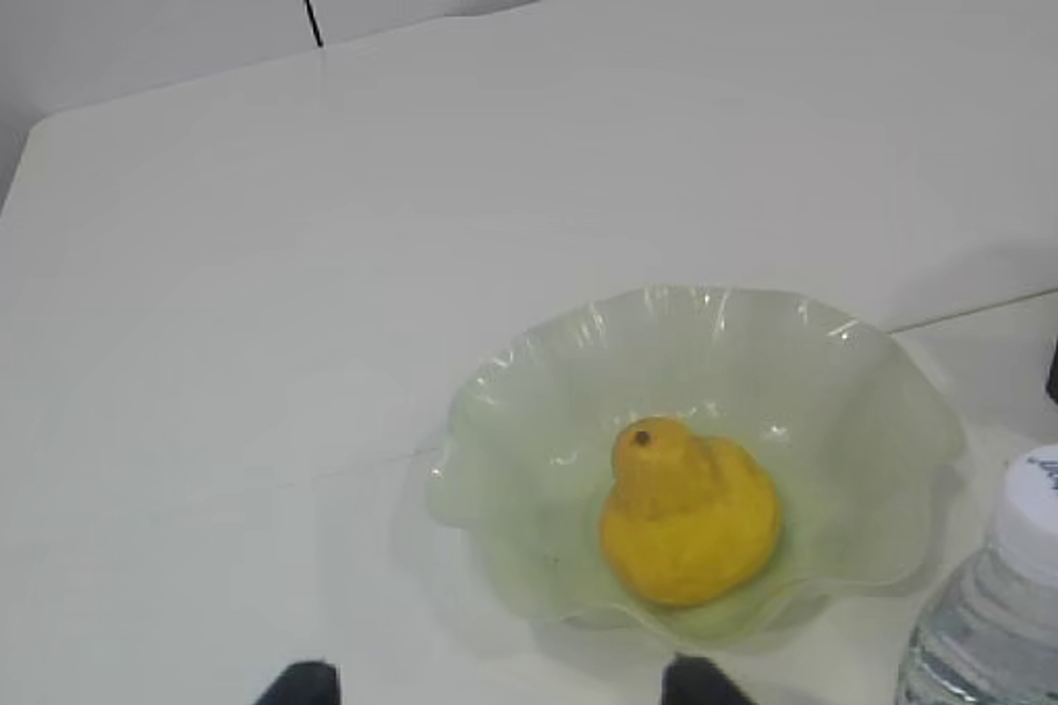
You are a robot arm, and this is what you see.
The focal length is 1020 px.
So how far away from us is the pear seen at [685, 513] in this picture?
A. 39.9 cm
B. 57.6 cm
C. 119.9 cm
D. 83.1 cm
A
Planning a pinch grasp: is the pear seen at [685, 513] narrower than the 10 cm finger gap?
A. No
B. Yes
B
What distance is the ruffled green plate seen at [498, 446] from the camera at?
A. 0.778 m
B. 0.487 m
B
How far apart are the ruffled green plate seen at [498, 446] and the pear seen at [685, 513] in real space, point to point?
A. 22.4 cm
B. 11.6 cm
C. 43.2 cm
B
